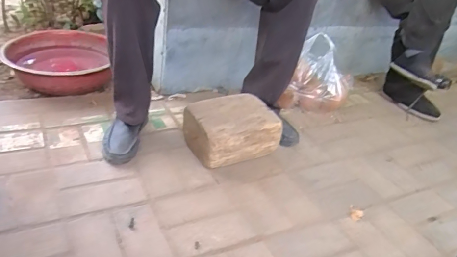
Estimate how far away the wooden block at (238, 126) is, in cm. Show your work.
Edges: (182, 131), (282, 131)
Real size ≈ 29.2 cm
Size in the image = 282 - 182 = 100 px
Focal length ≈ 380 px
Distance = focal length × real size / size in the image = 380 × 29.2 / 100 = 111.0 cm
